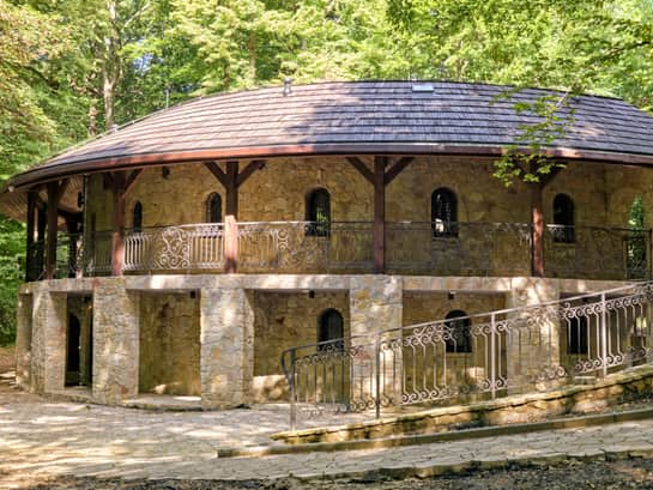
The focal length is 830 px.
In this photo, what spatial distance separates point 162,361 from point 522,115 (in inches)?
405

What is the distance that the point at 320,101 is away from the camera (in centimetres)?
1878

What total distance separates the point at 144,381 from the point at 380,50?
17.2 meters

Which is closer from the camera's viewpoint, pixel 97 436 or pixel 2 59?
pixel 97 436

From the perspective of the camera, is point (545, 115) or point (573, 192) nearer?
point (545, 115)

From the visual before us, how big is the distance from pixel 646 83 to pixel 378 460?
2677 centimetres

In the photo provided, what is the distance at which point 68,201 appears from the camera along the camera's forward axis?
27.2 meters

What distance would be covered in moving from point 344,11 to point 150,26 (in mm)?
9268

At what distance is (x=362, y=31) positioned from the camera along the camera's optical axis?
35695mm

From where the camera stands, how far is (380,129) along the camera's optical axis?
16.7 metres

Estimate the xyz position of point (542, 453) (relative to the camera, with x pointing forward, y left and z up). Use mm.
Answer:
(7781, -2043, -1976)

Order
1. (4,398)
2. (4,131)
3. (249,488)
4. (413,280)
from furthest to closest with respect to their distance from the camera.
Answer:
(4,131), (4,398), (413,280), (249,488)

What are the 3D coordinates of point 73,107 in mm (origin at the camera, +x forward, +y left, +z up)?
(33226, 9799, 5386)

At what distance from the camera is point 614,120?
727 inches

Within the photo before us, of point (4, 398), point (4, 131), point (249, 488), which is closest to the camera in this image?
point (249, 488)

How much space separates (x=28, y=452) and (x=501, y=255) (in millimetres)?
10460

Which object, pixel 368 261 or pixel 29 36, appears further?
pixel 29 36

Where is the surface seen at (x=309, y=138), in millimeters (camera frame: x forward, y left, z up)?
(16508, 325, 2118)

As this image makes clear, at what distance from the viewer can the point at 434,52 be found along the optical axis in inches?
1312

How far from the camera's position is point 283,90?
19.7 metres

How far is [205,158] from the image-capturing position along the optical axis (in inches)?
663

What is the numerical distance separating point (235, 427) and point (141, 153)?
6.43 metres

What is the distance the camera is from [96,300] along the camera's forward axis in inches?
732
